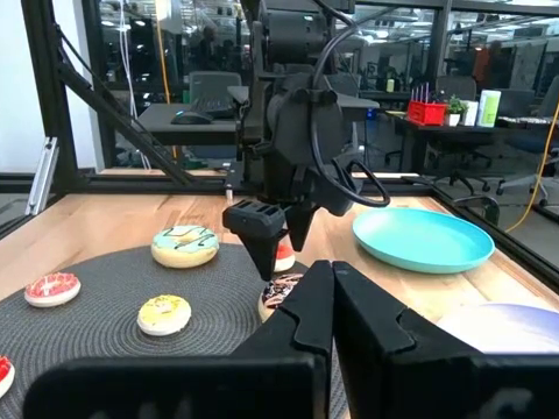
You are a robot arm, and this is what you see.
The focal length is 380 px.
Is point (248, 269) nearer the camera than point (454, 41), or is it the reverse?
Point (248, 269) is nearer.
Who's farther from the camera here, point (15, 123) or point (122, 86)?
Point (122, 86), by depth.
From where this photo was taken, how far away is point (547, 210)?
Roughly 2.90 meters from the viewpoint.
